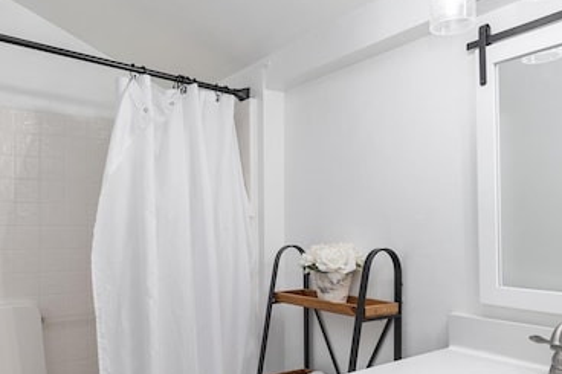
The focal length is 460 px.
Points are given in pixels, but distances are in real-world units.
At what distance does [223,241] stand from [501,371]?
114cm

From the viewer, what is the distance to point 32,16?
2278 mm

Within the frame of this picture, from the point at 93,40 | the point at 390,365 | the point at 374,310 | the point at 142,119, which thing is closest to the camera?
the point at 390,365

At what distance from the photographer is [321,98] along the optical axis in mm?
2037

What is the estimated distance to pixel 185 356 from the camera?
1759 millimetres

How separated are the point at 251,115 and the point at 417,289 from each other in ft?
3.63

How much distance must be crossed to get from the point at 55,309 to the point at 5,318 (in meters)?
0.24

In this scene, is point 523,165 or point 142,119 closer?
point 523,165

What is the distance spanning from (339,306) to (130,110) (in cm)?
109

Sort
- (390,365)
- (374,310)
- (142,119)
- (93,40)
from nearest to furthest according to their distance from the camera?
(390,365) → (374,310) → (142,119) → (93,40)

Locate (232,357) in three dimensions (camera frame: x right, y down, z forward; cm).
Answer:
(-21, 74, 193)

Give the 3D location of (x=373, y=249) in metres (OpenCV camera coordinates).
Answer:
(0.34, 0.24, 1.72)

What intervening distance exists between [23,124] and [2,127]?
0.09 meters

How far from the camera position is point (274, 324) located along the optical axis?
2.14 m

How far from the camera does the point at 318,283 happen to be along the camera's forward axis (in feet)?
5.60

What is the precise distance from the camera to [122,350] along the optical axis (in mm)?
1670

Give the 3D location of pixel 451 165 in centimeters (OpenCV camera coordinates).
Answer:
(54, -6, 154)

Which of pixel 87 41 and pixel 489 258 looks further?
pixel 87 41

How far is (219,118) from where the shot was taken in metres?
2.09

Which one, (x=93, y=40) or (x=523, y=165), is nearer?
(x=523, y=165)

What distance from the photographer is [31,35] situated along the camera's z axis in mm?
2268

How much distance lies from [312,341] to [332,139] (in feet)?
2.84

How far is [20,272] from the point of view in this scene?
2.14 metres
